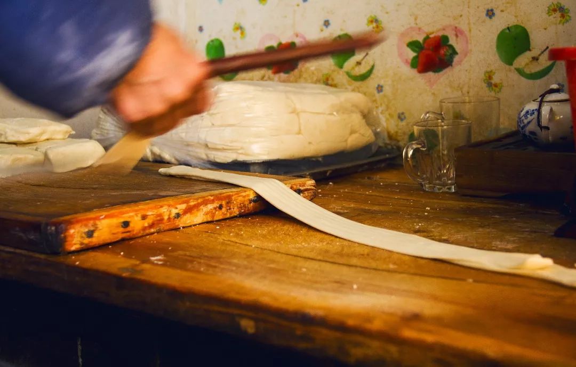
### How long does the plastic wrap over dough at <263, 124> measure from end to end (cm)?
~42 cm

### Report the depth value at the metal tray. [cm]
~143 cm

